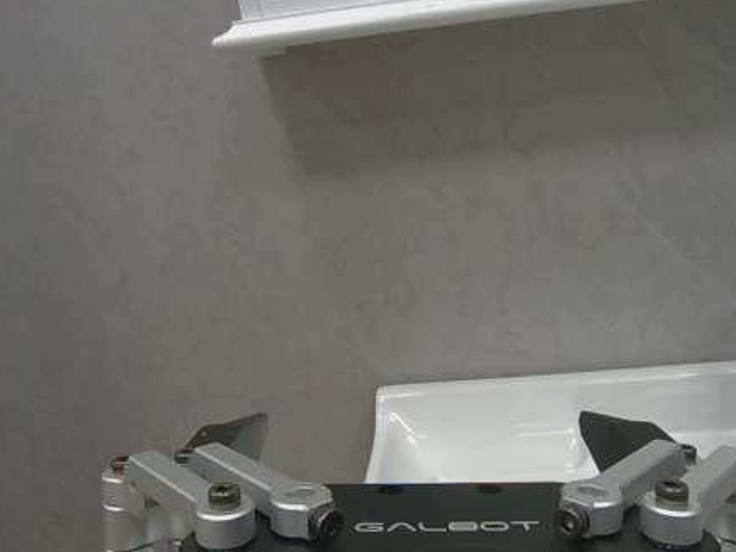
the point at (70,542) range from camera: 87.1 centimetres
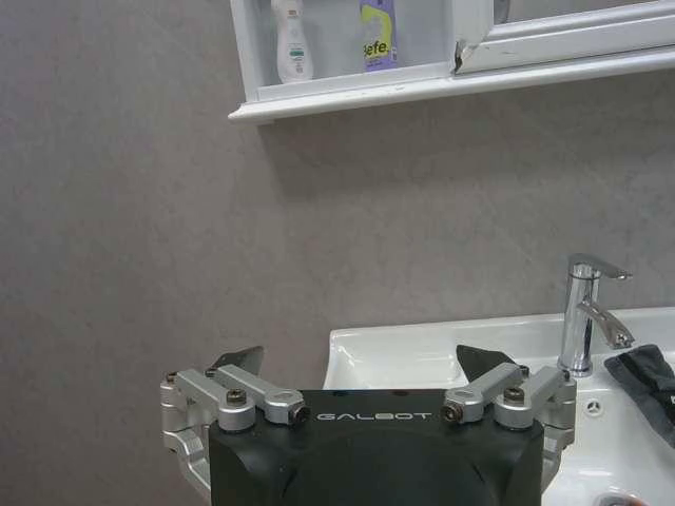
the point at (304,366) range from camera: 77.7 centimetres
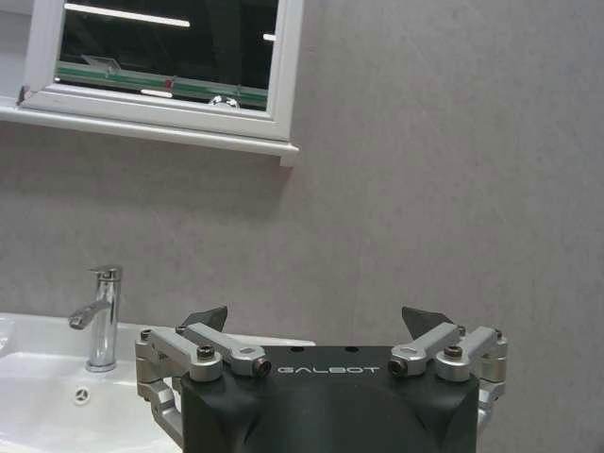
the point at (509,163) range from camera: 82.7 centimetres
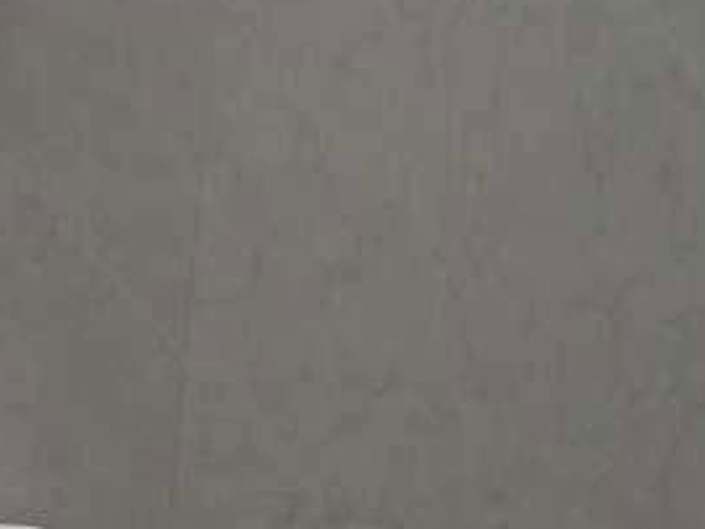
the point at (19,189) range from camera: 58.8 centimetres
